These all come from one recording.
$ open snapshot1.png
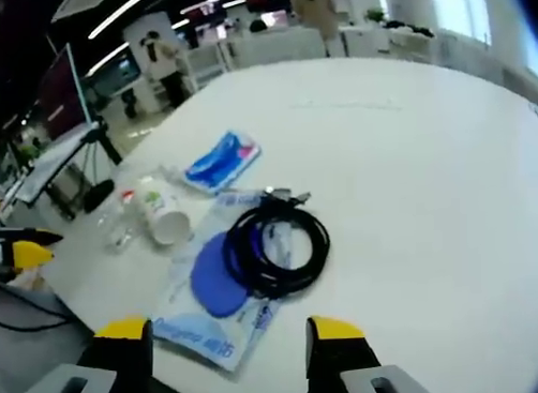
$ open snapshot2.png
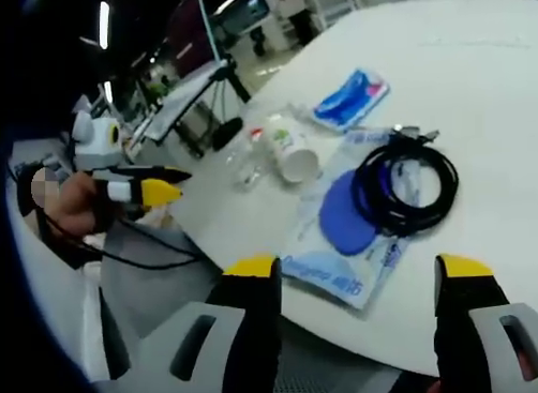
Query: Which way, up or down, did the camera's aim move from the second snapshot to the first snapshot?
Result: up
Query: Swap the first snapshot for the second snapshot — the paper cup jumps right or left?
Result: right
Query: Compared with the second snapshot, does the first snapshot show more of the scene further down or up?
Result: up
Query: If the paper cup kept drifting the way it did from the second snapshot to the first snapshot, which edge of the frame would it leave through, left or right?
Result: left
